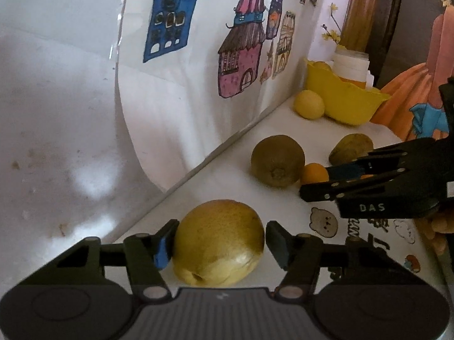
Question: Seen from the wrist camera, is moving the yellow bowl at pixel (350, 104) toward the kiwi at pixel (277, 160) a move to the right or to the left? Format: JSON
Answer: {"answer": "left"}

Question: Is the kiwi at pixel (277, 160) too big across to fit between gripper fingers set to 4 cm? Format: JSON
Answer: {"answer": true}

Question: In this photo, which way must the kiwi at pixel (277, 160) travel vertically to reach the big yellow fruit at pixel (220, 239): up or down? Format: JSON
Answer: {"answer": "down"}

